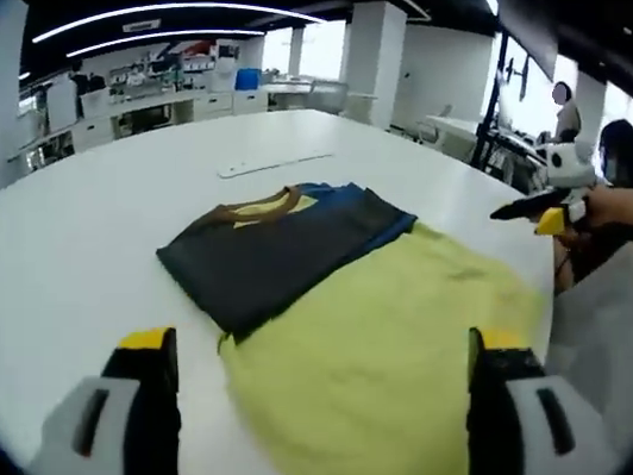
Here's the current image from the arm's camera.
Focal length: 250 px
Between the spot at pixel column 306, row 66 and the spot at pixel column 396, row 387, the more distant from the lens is the spot at pixel column 306, row 66.
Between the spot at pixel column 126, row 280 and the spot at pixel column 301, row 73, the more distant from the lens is the spot at pixel column 301, row 73.
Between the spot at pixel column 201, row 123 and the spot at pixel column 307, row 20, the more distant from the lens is the spot at pixel column 307, row 20.
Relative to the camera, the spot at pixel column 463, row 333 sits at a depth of 212 mm.
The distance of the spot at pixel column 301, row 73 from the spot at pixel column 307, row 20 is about 1540 mm.
